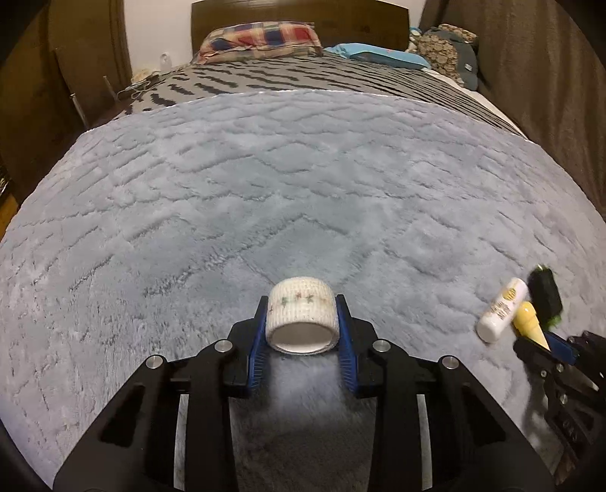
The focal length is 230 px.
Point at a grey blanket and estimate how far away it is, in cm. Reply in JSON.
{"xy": [265, 182], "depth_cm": 19.4}
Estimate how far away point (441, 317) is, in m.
0.12
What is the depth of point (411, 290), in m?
0.13
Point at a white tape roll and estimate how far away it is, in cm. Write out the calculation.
Location: (301, 315)
Edges: (266, 316), (338, 316)
Apparent size = 338 - 266 = 72 px
Actual size ~ 3.1 cm
Depth = focal length * actual size / apparent size = 230 * 3.1 / 72 = 9.9 cm
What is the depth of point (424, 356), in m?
0.11
